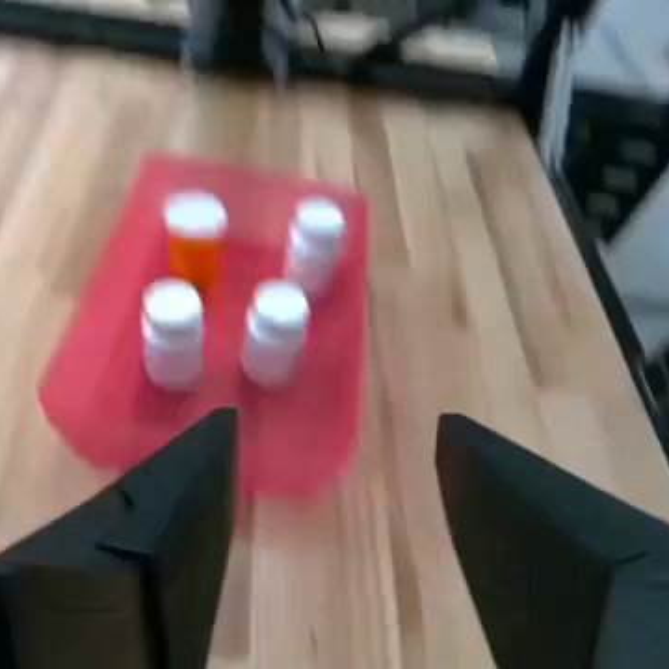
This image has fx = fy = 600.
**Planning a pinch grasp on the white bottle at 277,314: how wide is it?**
Approx. 38 millimeters

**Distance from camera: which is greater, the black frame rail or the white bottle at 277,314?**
The black frame rail

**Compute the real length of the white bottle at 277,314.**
Approx. 77 millimeters

